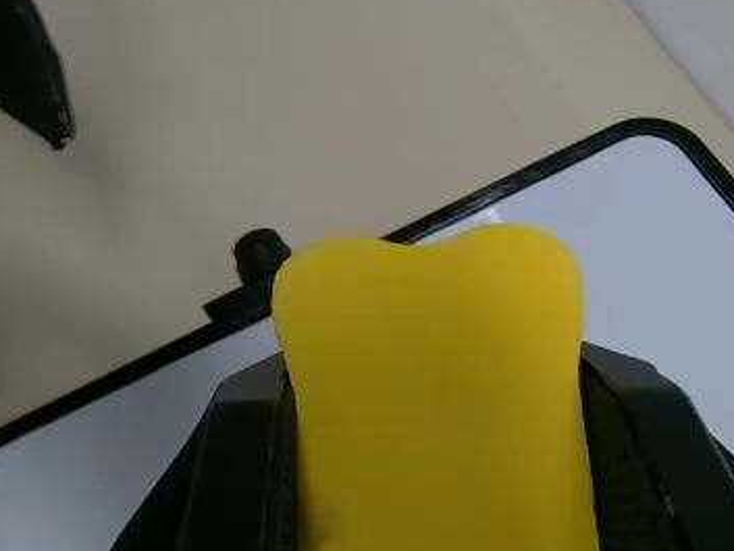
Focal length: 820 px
Question: quick check: point 296,483 or point 19,82 closer to cam?
[a] point 19,82 [b] point 296,483
Answer: b

Question: If I'm looking through this camera, how far away is point 483,545?
[a] 5 inches [b] 3 inches
Answer: b

Question: Which sits closer to the camera, point 678,466 or point 514,248, in this frame?
[a] point 678,466 [b] point 514,248
Answer: a

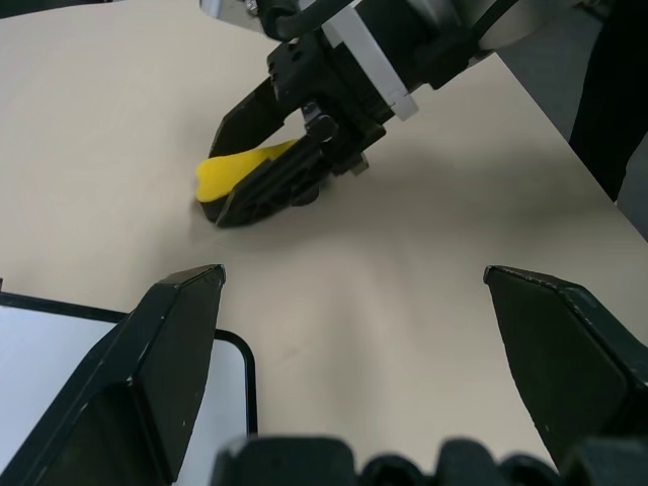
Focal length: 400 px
Question: quick check: point 512,463 or point 336,67 closer to cam?
[a] point 512,463 [b] point 336,67
Answer: a

Question: If I'm looking through this camera, how far away is point 218,154?
[a] 9 inches [b] 4 inches
Answer: a

Question: Which sits closer to the camera, point 554,285 or point 369,313, in this frame?
[a] point 554,285 [b] point 369,313
Answer: a

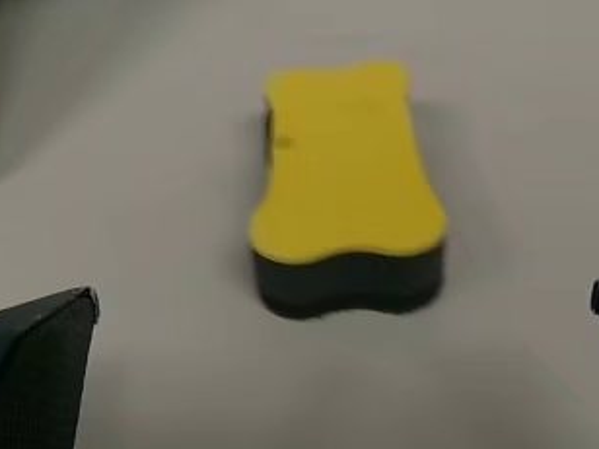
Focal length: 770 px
Question: quick check: point 339,119 or point 419,267 closer to cam?
[a] point 419,267 [b] point 339,119
Answer: a

Question: If I'm looking through this camera, how far away is point 298,273?
[a] 6 inches [b] 4 inches
Answer: a

Question: Which sits closer to the camera, point 450,119 or point 279,302, in this frame?
[a] point 450,119 [b] point 279,302
Answer: b

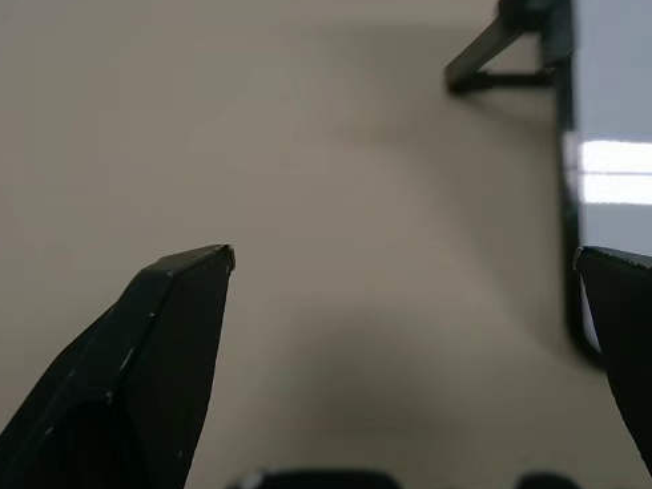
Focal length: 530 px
Question: quick check: point 467,102 or point 124,370 closer to cam?
[a] point 467,102 [b] point 124,370
Answer: b

Question: If I'm looking through this camera, how far away is point 639,293?
[a] 3 inches [b] 7 inches
Answer: a

Question: Which sits closer to the camera, point 197,393 or point 467,92, in this frame?
[a] point 197,393 [b] point 467,92
Answer: a

